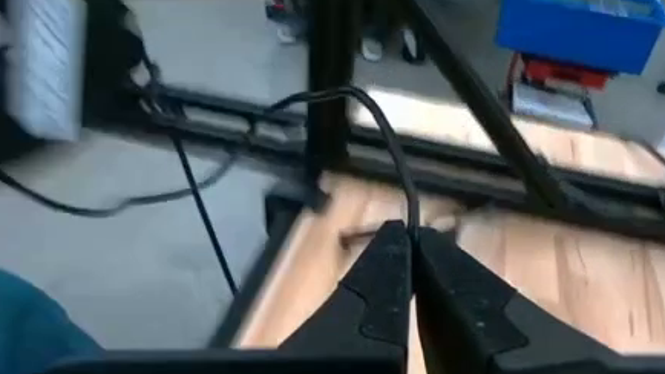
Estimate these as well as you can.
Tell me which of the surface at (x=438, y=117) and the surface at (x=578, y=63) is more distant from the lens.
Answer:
the surface at (x=578, y=63)
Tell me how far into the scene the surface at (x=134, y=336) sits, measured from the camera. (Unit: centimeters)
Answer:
approx. 120.5 cm
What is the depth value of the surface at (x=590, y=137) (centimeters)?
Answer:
approx. 57.8 cm
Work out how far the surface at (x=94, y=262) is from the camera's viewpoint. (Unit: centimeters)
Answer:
approx. 136.4 cm
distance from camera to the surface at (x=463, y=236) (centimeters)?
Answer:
approx. 44.4 cm
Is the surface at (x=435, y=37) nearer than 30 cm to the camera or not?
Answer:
nope
